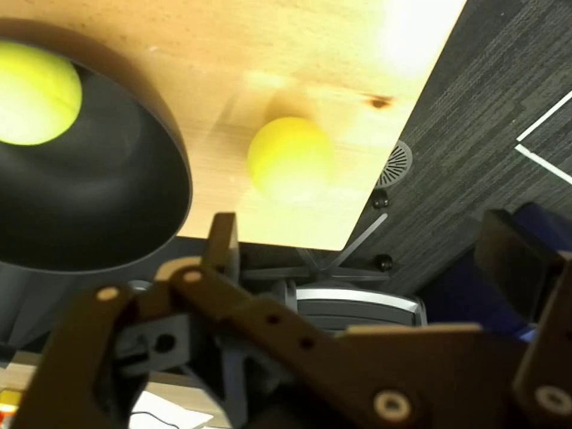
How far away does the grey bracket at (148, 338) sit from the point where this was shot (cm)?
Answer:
10.0 cm.
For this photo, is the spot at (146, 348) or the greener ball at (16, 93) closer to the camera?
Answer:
The spot at (146, 348).
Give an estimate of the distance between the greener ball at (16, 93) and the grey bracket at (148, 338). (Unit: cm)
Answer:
19.9 cm.
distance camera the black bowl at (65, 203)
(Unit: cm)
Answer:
32.5 cm.
